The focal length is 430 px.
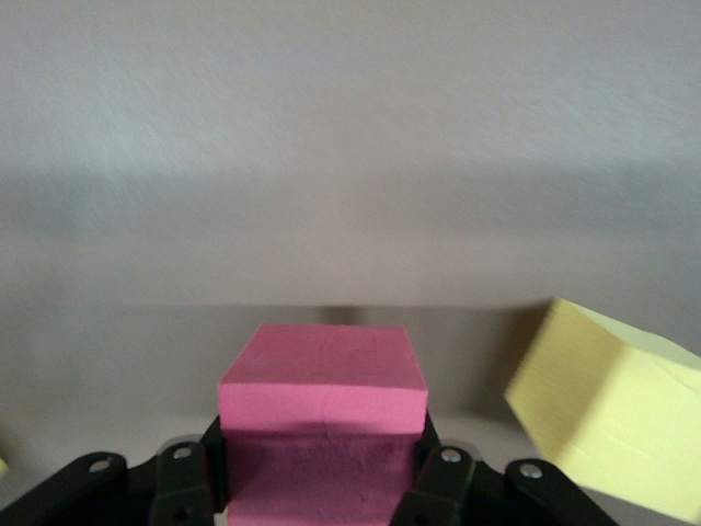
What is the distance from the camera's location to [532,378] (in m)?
0.201

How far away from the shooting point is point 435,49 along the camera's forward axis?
0.188 meters

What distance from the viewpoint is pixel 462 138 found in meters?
0.196

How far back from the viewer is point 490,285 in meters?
0.212

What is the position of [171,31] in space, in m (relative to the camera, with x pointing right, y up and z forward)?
(-0.082, 0.107, 0.190)

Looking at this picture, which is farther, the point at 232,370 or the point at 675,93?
the point at 675,93

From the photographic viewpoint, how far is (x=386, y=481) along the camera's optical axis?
126mm

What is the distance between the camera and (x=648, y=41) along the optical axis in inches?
7.23

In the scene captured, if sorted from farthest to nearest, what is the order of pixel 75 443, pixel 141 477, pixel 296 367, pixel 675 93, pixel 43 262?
pixel 75 443 → pixel 43 262 → pixel 675 93 → pixel 296 367 → pixel 141 477

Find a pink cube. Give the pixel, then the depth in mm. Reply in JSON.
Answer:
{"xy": [321, 423], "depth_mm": 123}

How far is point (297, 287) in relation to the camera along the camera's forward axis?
0.216m

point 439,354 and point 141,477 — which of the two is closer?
point 141,477

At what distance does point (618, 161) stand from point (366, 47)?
5.02 inches

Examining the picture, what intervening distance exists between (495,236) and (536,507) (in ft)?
0.443

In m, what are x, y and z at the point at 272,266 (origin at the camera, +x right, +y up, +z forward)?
(-0.041, 0.000, 0.214)

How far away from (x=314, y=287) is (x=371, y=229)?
0.135 feet

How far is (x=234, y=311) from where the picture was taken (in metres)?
0.220

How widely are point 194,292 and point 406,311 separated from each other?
0.360 feet
